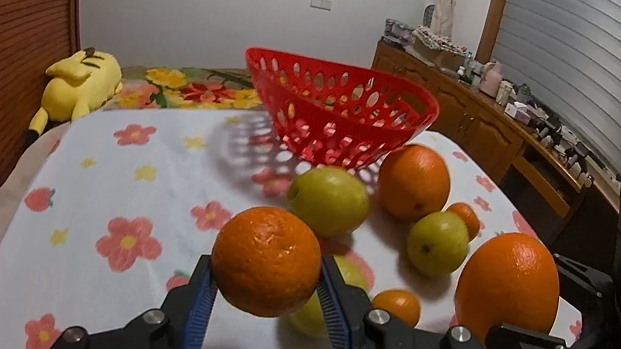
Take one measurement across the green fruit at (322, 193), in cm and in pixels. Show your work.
True span ≈ 6.3 cm
Endpoints: (301, 175), (359, 225)
Apparent span = √((359 − 301)² + (225 − 175)²) = 77 px
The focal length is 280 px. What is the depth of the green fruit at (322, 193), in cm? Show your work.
Depth = focal length × true span / apparent span = 280 × 6.3 / 77 = 22.9 cm
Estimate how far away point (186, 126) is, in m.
0.354
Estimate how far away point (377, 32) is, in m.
2.036
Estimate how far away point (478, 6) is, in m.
1.340
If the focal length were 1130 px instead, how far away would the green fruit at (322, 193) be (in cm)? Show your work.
Depth = focal length × true span / apparent span = 1130 × 6.3 / 77 = 92.5 cm
